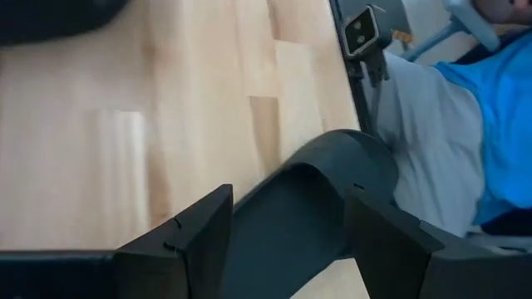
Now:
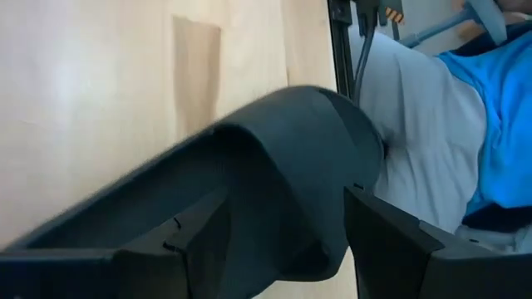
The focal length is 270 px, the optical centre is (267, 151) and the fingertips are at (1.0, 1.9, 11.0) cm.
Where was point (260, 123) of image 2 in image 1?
[318, 161]
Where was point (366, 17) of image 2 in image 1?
[374, 74]
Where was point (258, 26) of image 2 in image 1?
[300, 92]
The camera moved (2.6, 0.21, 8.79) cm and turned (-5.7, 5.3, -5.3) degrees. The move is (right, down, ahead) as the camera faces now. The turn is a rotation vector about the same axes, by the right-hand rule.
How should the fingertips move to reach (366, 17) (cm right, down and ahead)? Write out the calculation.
In image 1: (374, 74)
Lens distortion: small
Without the rotation = (374, 74) rotated by (5.7, -5.3, 5.3) degrees = (357, 56)
Disparity in y = 56 − 17 = 39 px
Pixels from centre = 56 − 151 = -95 px
Depth = (focal length × move down − pixels from centre × move ahead) / disparity = (270 × 0.21 − (-95) × 8.79) / 39 = (56.7 − (-835.05)) / 39 = 891.75 / 39 = 22.9 cm
Right of the camera ≈ 8.5 cm
Down from the camera ≈ -11.5 cm
Offset = (right, down, depth) − fingertips = (8.5, -11.5, 22.9) − (1.0, 1.9, 11.0) = (7.5, -13.4, 11.9) cm
Between the fingers? no
